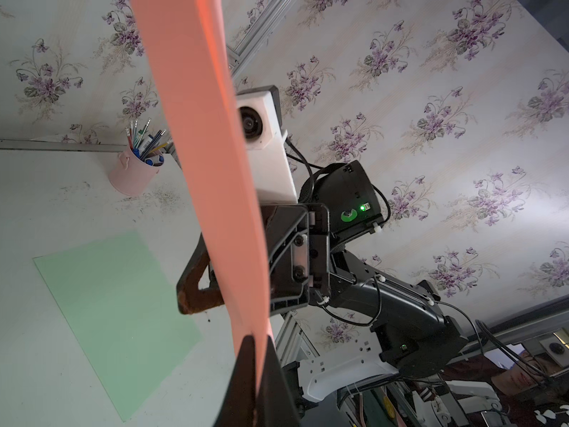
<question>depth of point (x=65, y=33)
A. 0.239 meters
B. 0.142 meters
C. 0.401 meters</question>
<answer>C</answer>
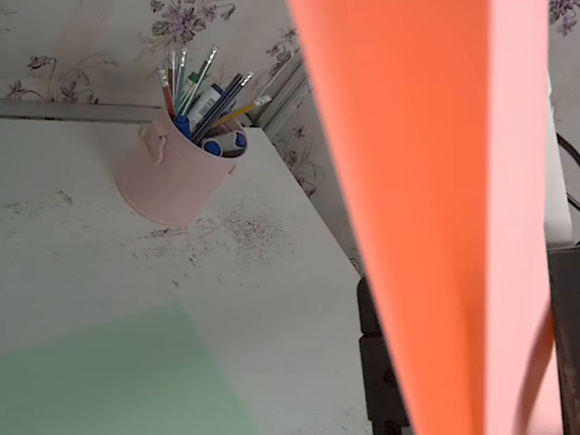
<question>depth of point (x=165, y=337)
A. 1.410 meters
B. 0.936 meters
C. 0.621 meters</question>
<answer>C</answer>
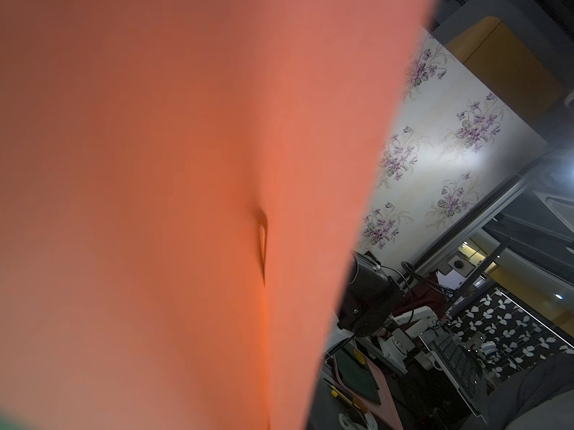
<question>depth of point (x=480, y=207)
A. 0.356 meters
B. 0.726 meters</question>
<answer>B</answer>
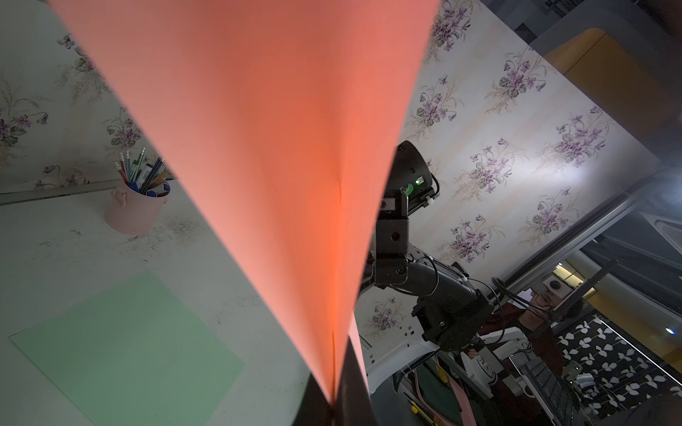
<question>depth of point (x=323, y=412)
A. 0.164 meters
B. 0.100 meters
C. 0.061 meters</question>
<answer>C</answer>
